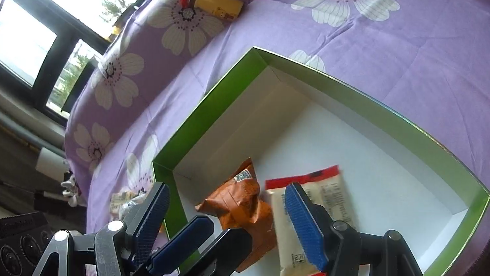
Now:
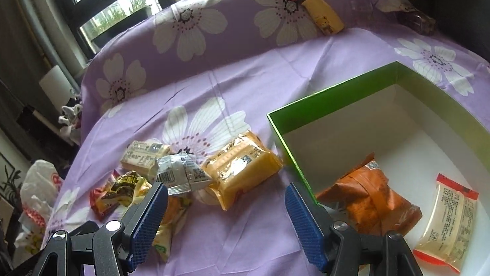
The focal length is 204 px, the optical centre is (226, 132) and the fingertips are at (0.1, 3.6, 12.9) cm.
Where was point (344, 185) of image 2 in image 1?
[211, 200]
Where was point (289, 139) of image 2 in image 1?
[184, 165]
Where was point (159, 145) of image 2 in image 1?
[125, 192]
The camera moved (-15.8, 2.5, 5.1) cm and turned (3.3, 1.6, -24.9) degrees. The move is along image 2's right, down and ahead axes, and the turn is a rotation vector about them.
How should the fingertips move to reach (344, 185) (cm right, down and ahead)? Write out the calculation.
Match in image 1: (211, 200)
Lens distortion: too large to triangulate
Estimated depth ≈ 14.0 cm
Right of the camera ≈ 9.4 cm
Down from the camera ≈ 4.3 cm
From the fingertips = (right, down, depth) - fingertips = (9.4, 4.3, 14.0) - (0.1, 3.6, 12.9) = (9.3, 0.7, 1.1) cm
Would the fingertips close on that exact spot? no
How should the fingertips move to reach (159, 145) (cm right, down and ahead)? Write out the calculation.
Match in image 1: (125, 192)
Lens distortion: too large to triangulate
Estimated depth ≈ 32.7 cm
Right of the camera ≈ -11.3 cm
Down from the camera ≈ 2.2 cm
From the fingertips = (right, down, depth) - fingertips = (-11.3, 2.2, 32.7) - (0.1, 3.6, 12.9) = (-11.4, -1.4, 19.8) cm
Would the fingertips close on that exact spot? no
